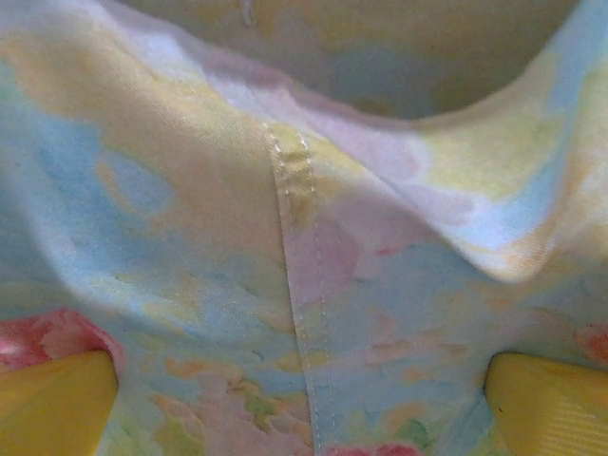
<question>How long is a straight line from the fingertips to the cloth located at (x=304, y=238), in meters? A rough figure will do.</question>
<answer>Roughly 0.04 m.</answer>
